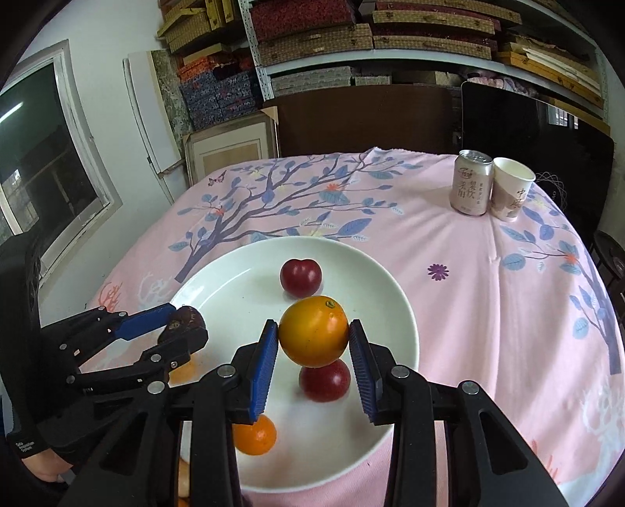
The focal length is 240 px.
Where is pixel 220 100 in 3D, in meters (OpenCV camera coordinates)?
(-0.551, -0.974, 1.089)

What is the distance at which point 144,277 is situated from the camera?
13.08 inches

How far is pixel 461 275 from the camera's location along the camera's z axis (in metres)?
0.238

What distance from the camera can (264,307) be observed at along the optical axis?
0.249 meters

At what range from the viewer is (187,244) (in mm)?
388

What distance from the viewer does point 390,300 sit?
0.201 m

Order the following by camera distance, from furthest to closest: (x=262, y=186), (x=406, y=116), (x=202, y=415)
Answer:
(x=406, y=116) > (x=262, y=186) > (x=202, y=415)

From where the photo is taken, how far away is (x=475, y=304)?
0.207 metres

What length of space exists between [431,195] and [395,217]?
93 mm

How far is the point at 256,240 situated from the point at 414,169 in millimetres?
337

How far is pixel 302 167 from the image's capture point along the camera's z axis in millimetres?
507

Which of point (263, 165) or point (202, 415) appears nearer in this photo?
point (202, 415)

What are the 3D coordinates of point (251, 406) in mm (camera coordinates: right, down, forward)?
(-20, 44, 64)

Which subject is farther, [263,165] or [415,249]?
[263,165]

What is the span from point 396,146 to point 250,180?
76.1 centimetres

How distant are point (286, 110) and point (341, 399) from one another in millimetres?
1201

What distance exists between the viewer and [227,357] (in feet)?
0.704
